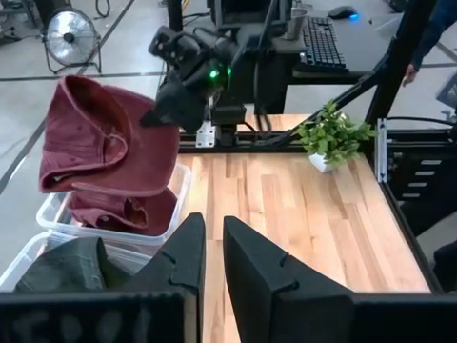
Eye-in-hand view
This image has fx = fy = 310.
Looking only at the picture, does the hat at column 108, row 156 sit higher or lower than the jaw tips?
higher
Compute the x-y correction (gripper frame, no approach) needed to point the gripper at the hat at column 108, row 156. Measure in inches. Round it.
left by 5 inches; down by 3 inches
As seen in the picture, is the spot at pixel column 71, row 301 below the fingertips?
yes
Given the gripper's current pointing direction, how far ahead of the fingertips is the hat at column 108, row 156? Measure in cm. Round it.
approximately 34 centimetres
